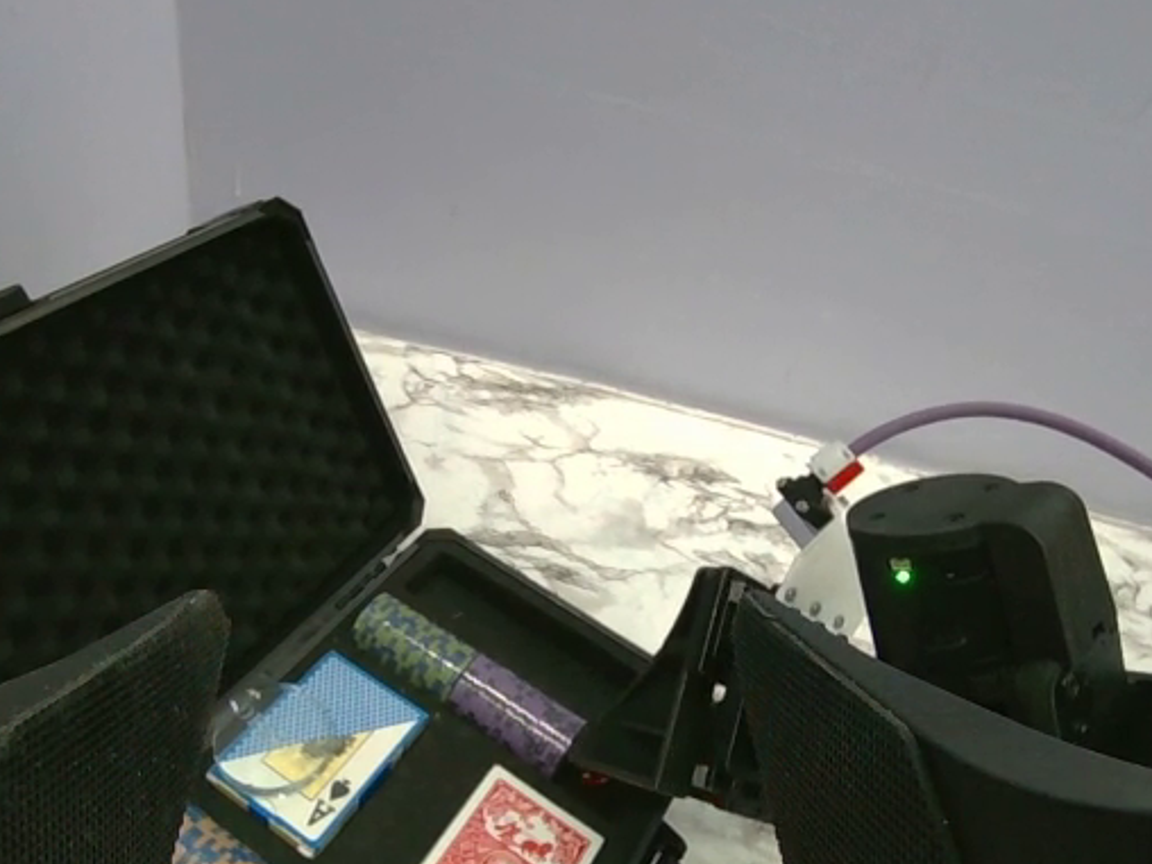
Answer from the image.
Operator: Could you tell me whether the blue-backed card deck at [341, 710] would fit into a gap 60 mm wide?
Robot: no
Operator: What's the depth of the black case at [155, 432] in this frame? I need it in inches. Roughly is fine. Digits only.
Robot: 17
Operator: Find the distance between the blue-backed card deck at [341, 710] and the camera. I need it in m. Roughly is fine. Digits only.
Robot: 0.45
